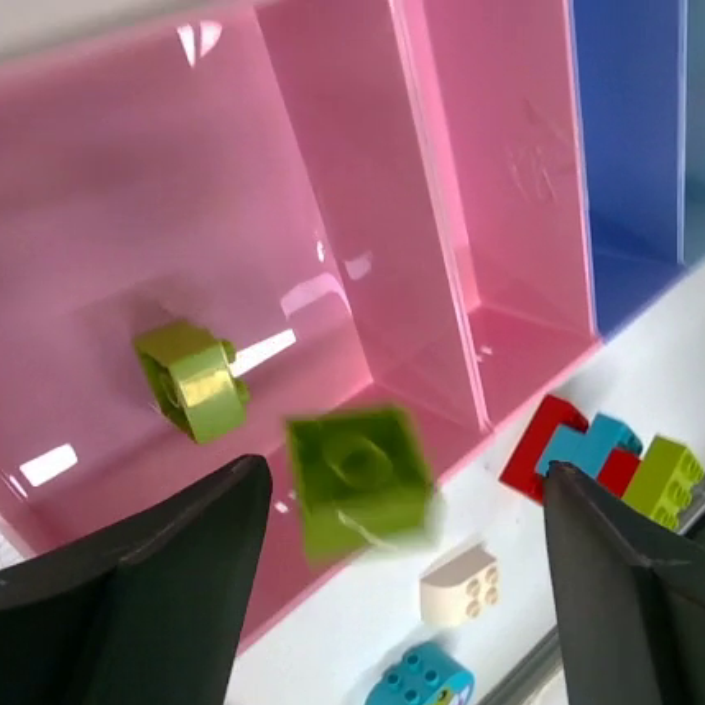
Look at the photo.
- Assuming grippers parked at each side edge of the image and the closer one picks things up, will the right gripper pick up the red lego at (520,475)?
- Yes.
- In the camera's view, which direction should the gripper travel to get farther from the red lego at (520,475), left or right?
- Left.
